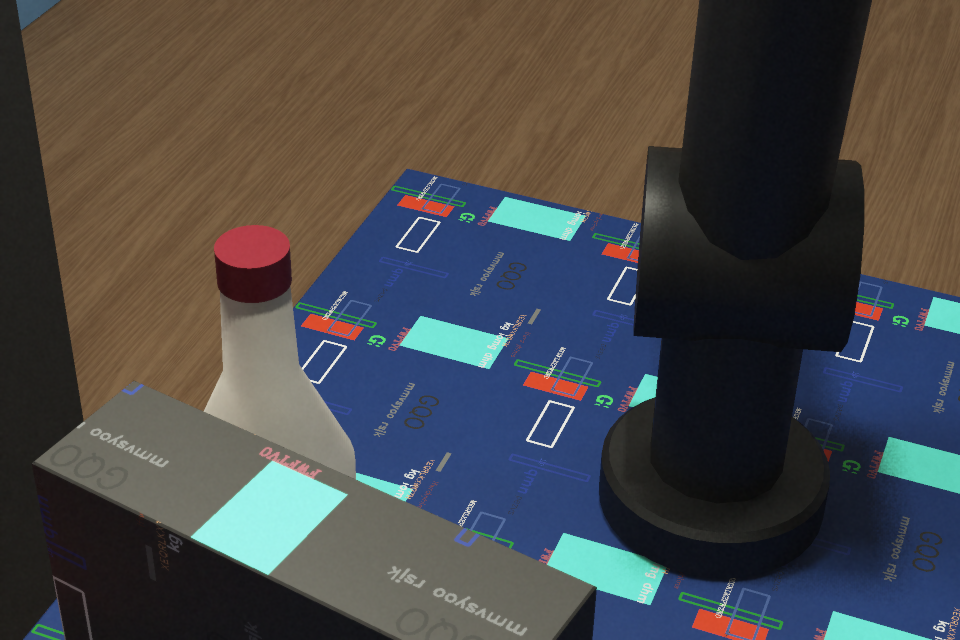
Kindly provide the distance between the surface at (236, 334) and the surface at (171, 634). The Euclidean distance from the surface at (236, 334) to the surface at (171, 634) measures 13.2 cm.
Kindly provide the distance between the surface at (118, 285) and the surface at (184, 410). The Euclidean distance from the surface at (118, 285) to the surface at (184, 410) measures 162.4 cm.
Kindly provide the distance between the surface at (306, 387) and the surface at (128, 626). The Euclidean distance from the surface at (306, 387) to the surface at (128, 626) measures 13.8 cm.
